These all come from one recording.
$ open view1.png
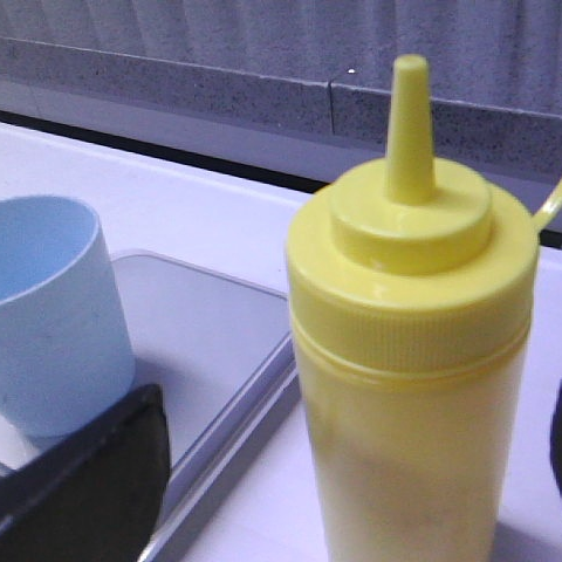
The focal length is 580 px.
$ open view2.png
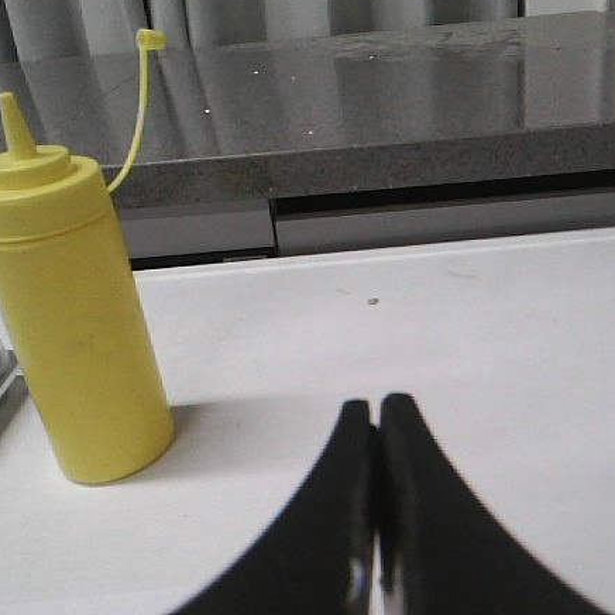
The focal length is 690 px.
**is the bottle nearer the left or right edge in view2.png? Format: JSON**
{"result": "left"}

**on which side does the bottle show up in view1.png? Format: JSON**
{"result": "right"}

